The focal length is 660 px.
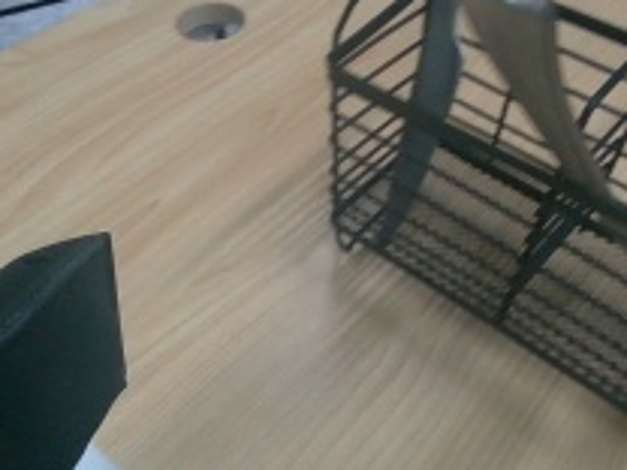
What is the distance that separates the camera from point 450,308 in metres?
0.317

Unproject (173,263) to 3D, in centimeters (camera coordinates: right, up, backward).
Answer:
(-7.2, -1.5, -34.2)

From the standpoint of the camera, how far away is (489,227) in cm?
34.6

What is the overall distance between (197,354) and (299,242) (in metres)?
0.080

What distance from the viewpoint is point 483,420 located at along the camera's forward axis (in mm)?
280

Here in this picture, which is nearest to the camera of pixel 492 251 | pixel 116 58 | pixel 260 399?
pixel 260 399

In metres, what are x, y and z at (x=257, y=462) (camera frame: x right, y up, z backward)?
(-0.023, -0.095, -0.273)

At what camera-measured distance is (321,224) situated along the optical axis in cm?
35.4

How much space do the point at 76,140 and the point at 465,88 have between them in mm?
245

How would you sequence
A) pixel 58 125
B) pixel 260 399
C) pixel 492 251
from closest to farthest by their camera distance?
pixel 260 399 < pixel 492 251 < pixel 58 125

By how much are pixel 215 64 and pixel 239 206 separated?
0.131 meters

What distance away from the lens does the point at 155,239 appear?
35.3 cm

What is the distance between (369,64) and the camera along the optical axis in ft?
1.451

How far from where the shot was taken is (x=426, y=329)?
310 mm

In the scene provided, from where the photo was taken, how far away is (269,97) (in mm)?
424

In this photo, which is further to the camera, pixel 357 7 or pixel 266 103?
pixel 357 7

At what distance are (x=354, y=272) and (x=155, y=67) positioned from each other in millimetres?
216

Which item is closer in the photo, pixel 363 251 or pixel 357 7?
pixel 363 251

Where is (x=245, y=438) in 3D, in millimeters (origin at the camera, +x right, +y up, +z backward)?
(-29, -87, -281)

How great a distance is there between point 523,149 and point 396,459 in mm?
208

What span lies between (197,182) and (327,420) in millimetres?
162

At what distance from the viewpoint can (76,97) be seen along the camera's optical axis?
0.431m

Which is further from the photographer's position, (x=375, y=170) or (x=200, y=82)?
(x=200, y=82)
